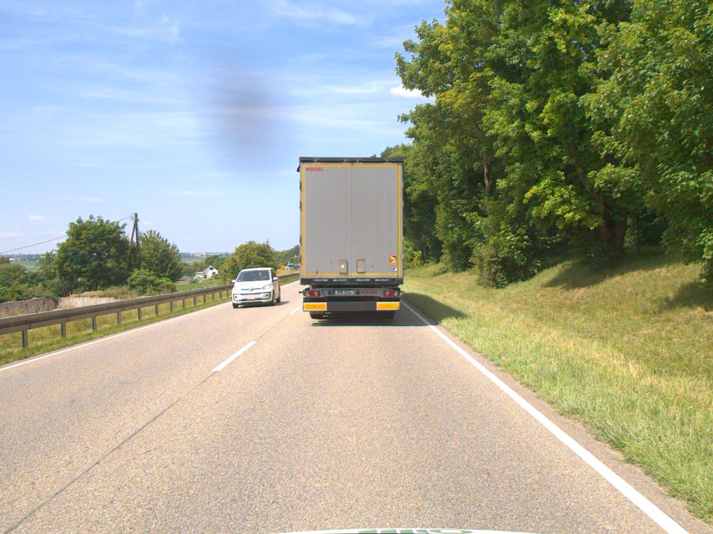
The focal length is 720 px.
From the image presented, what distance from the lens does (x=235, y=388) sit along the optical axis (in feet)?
29.3

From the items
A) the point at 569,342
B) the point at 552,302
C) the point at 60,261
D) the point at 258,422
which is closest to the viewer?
the point at 258,422

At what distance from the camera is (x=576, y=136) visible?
29.2 meters

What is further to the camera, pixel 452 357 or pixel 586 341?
pixel 586 341

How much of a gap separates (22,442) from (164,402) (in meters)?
1.75

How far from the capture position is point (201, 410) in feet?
25.1

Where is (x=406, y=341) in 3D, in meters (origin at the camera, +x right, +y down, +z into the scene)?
(0.99, 1.40, 14.17)

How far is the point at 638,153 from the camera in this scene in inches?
692

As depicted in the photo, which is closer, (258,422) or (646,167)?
(258,422)

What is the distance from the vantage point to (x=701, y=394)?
8.28m

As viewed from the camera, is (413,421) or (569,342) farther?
(569,342)

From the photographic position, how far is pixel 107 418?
739cm

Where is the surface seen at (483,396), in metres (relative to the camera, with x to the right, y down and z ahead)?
(1.48, 1.44, 8.34)

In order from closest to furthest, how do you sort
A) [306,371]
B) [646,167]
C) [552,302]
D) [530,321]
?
[306,371]
[646,167]
[530,321]
[552,302]

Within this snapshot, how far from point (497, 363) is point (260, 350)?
4366mm

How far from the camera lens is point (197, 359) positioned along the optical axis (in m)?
12.0

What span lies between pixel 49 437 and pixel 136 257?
69249mm

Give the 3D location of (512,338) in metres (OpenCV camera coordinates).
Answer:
(2.98, 1.30, 13.67)

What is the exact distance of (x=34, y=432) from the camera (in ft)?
22.7

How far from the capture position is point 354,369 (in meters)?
10.5

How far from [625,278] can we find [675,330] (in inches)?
402

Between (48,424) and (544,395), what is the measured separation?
17.5 feet

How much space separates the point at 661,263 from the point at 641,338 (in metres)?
11.2
